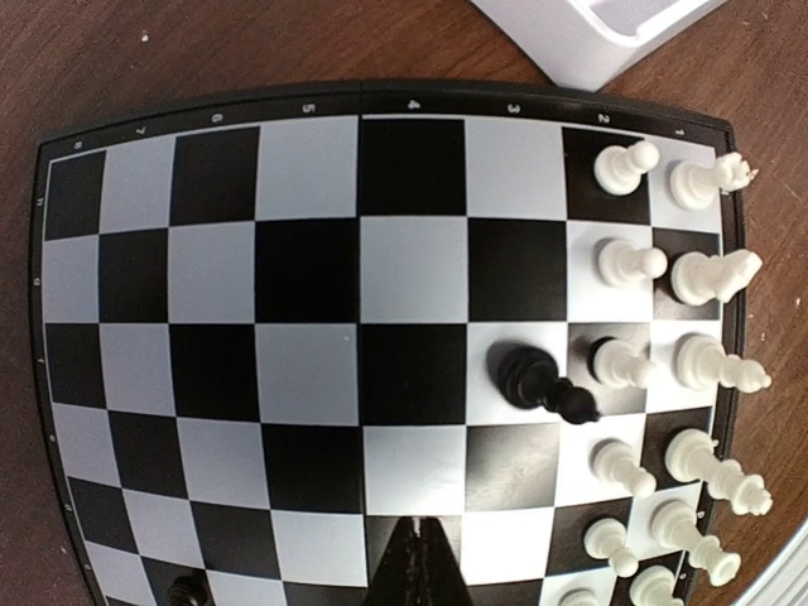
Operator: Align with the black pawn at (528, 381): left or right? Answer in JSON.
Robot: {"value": "right"}
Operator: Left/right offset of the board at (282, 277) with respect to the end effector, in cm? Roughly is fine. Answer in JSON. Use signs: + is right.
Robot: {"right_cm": -4}
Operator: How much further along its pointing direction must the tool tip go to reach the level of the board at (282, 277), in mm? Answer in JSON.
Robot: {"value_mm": 54}
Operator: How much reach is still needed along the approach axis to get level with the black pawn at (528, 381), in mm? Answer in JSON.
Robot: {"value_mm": 35}
